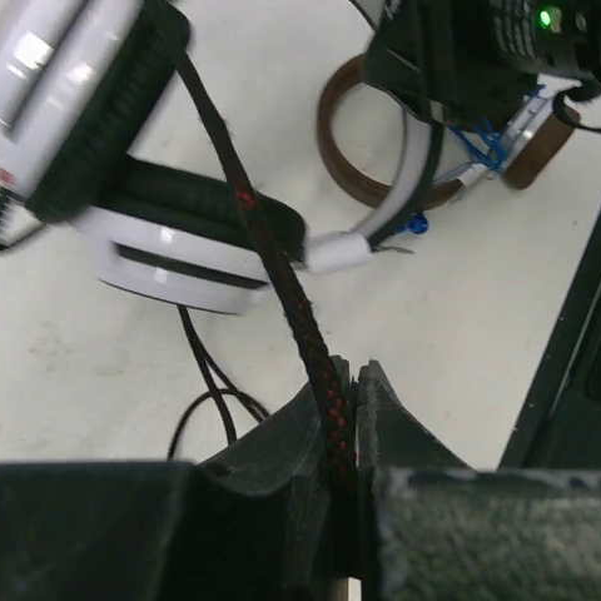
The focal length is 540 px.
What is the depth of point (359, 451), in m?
0.086
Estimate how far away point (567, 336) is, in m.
0.489
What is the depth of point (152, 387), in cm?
40.0
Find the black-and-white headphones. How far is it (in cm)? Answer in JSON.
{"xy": [73, 68], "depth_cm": 19.7}
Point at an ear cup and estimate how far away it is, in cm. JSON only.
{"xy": [90, 157], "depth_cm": 20.9}
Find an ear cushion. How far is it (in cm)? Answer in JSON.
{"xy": [179, 199], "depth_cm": 22.2}
